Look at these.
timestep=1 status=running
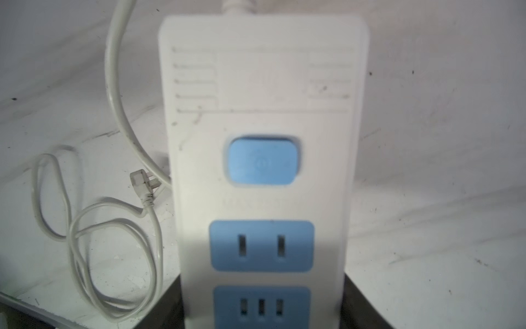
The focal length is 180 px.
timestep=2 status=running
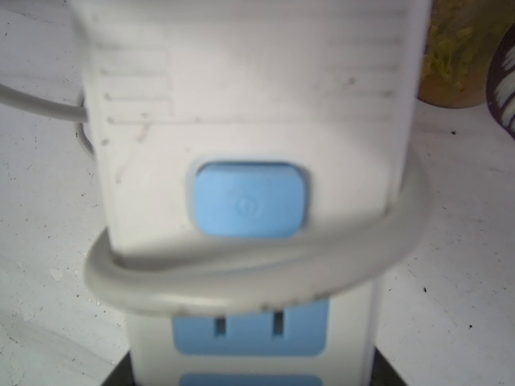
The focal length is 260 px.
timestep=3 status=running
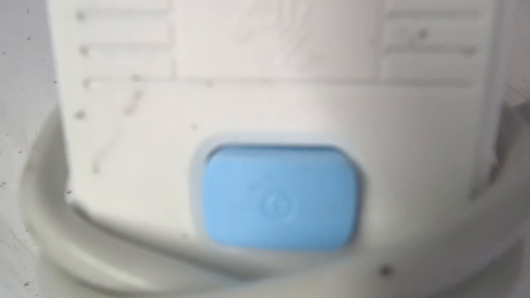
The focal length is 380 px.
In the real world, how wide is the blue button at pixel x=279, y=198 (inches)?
0.5 inches

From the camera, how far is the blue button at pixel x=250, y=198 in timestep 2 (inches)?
2.0 inches

